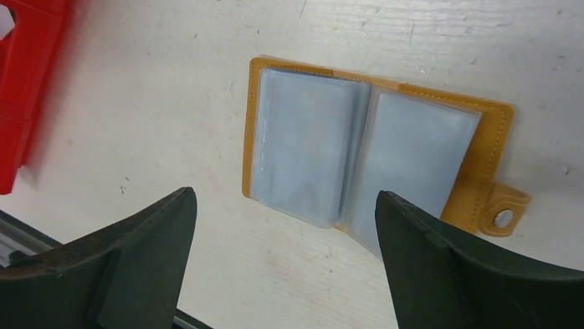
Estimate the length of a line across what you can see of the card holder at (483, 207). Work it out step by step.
Actual size ≈ 17.9 cm
Edges: (244, 139), (529, 196)
Size in pixels = √((529 − 244)² + (196 − 139)²) = 291 px
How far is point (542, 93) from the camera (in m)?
0.18
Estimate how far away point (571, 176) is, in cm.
18.1
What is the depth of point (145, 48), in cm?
29.5
